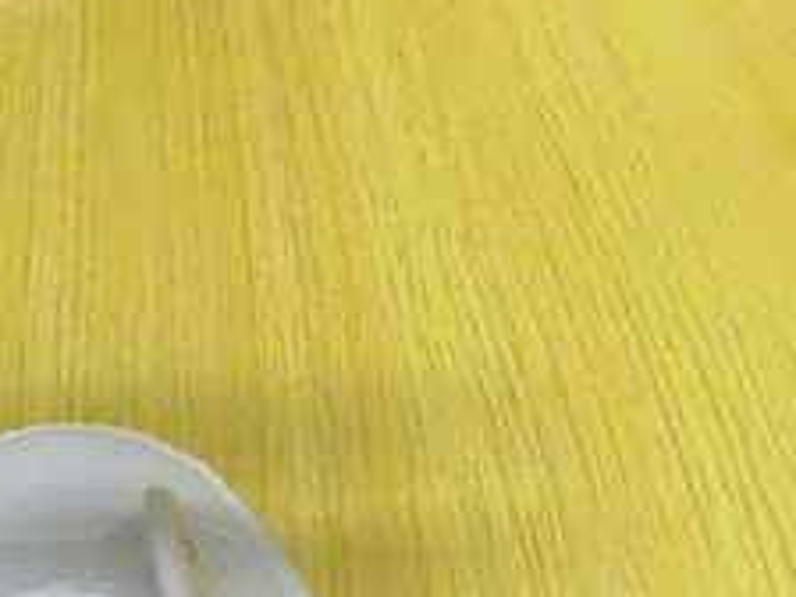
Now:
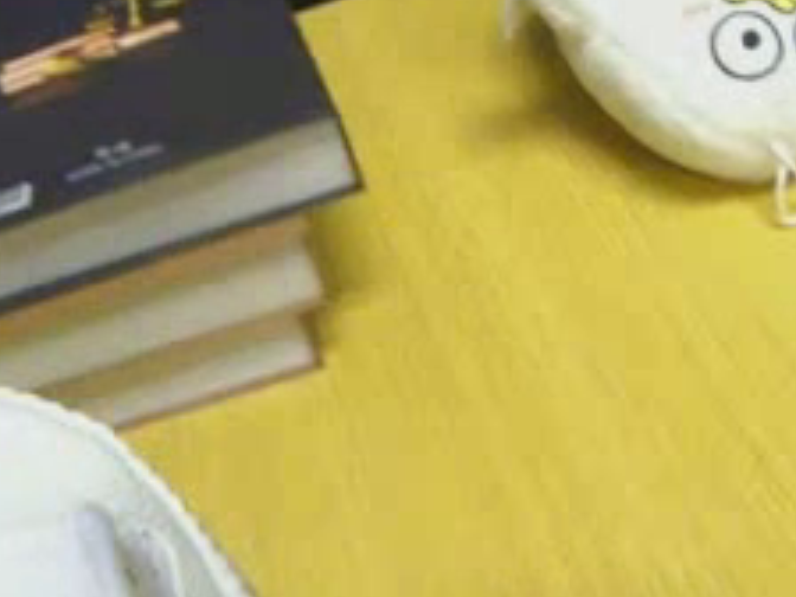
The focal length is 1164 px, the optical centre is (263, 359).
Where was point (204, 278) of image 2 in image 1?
out of view
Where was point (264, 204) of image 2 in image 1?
out of view
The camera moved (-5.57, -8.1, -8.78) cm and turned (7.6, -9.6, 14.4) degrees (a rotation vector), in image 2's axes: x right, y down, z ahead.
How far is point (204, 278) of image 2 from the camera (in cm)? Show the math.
Same point in image 1: out of view, so can't triangulate
Estimated depth: about 45.0 cm
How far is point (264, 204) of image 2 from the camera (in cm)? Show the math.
Same point in image 1: out of view, so can't triangulate
Estimated depth: about 43.6 cm
